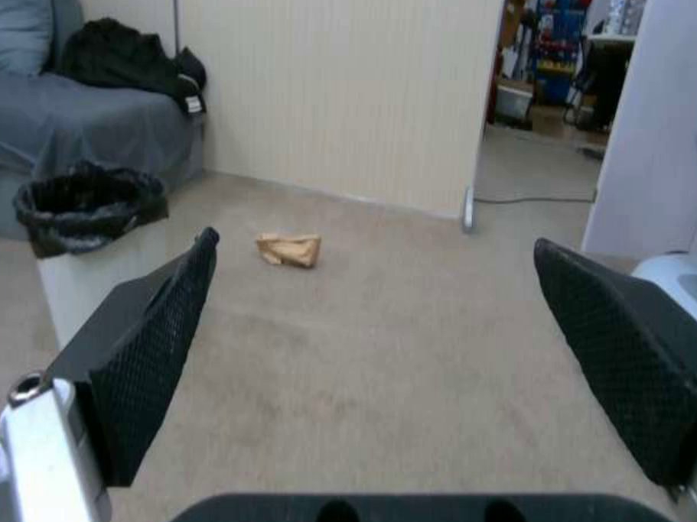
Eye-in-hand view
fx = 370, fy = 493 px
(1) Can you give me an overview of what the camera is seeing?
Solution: This is an indoor space with a beige carpet, a pale partition wall and a doorway leading to a cluttered area. A crumpled brown item lies on the floor, with a lined trash can and a grey-covered couch or bed on the left. The two dark fingers of a gripper reach in from the sides.
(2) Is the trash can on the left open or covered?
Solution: Open at the top
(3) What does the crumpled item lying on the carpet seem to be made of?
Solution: It looks like it's made of brown paper.
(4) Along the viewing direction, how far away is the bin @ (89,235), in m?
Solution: 0.61 metres
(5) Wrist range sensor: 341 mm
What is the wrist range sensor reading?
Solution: The wrist range sensor reads 341 mm.
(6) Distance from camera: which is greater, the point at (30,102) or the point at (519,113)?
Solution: the point at (519,113)
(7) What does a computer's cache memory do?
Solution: It keeps frequently used data close to the processor so it can be reached quickly.
